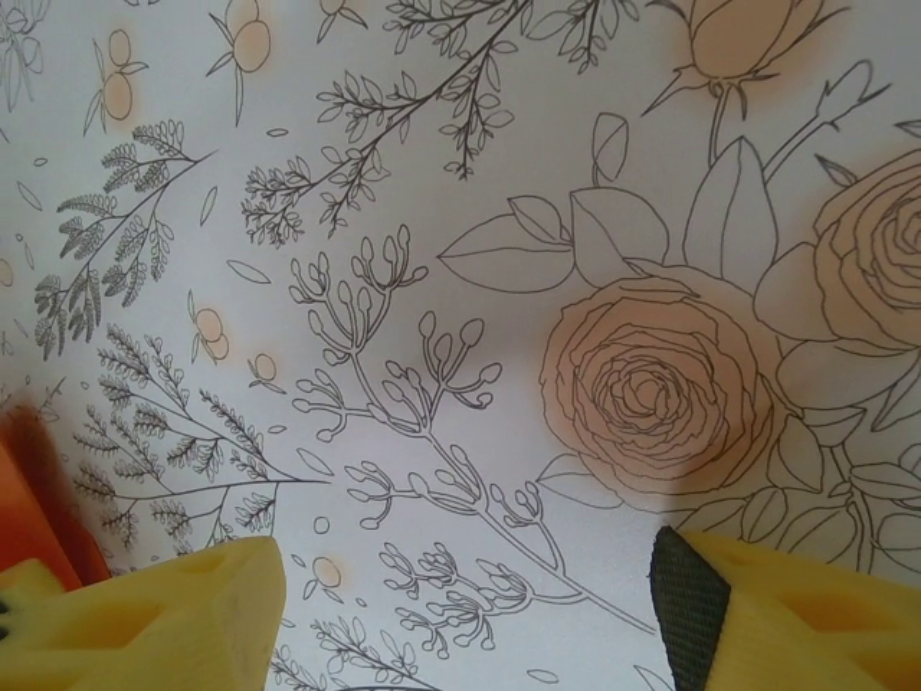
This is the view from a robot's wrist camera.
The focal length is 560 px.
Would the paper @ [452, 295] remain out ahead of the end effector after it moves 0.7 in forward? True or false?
true

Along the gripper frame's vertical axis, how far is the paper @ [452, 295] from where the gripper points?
1.4 in up

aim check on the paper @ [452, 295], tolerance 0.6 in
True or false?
false

